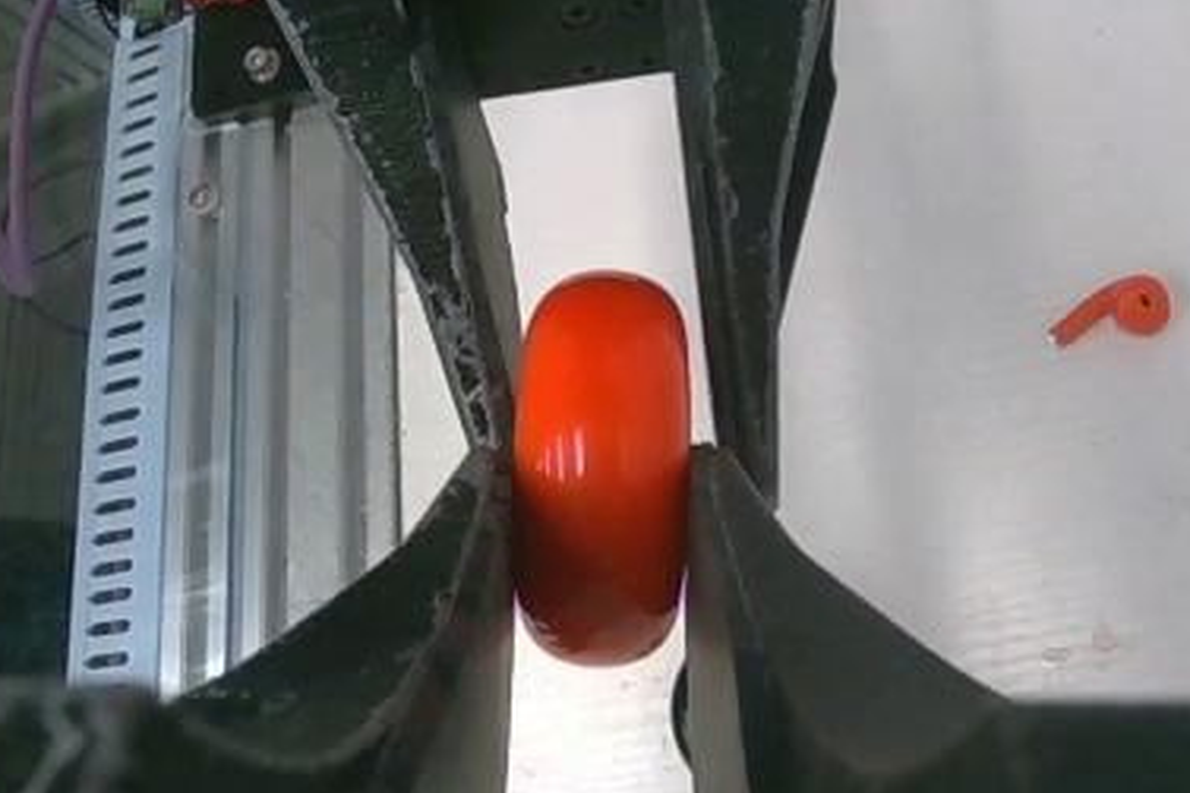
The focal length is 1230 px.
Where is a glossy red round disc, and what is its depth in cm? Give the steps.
Location: (601, 428)
Endpoints: (602, 273), (602, 665)
Apparent span = 665 - 273 = 392 px
True span ≈ 4.5 cm
Distance = focal length × true span / apparent span = 1230 × 4.5 / 392 = 14.1 cm
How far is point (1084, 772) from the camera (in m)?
0.037
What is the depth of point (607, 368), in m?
0.137
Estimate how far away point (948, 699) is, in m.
0.076
